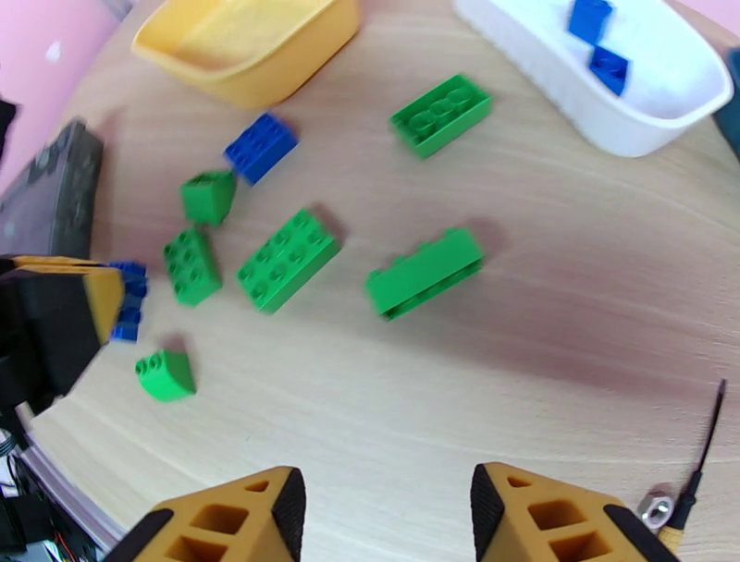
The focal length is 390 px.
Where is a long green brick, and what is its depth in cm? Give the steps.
Location: (425, 274)
Endpoints: (371, 302), (477, 243)
Apparent span = sqrt((477 - 371)**2 + (302 - 243)**2) = 121 px
True span ~ 6.4 cm
Depth = focal length * true span / apparent span = 390 * 6.4 / 121 = 20.6 cm
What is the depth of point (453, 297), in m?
0.228
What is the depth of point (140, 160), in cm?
30.6
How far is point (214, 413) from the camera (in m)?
0.241
